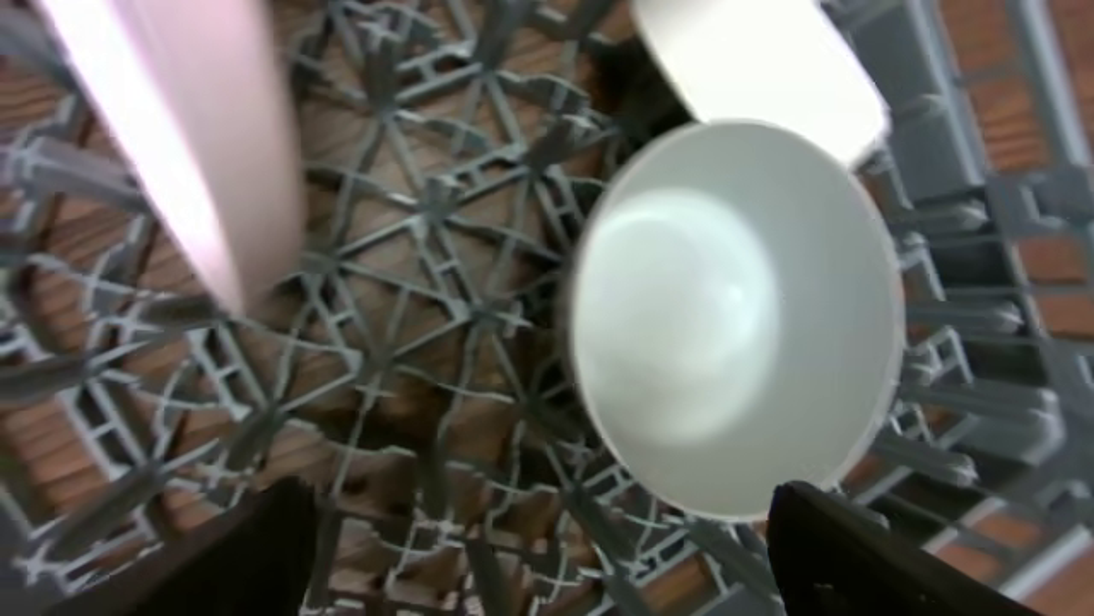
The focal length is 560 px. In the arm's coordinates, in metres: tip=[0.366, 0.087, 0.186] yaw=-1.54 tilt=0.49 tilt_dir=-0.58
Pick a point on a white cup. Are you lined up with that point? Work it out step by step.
White cup: at (735, 305)
Spot straight below the gripper: (434, 366)
Error right in the image ~ 0.121 m
Error up in the image ~ 0.030 m
Image right, in the arm's axes = (cos(yaw), sin(yaw)) = (cos(-1.54), sin(-1.54)) = (0.031, -1.000)
Image up, in the arm's axes = (-sin(yaw), cos(yaw)) = (1.000, 0.031)
Move = error right * image right + error up * image up = 0.121 * (0.031, -1.000) + 0.030 * (1.000, 0.031) = (0.034, -0.120) m
New position = tip + move = (0.366, 0.087) + (0.034, -0.120) = (0.400, -0.033) m
Distance to move = sqrt(0.034**2 + (-0.120)**2) = 0.125 m
Lined up (within 0.02 m)? 0.125 >= 0.02, so no
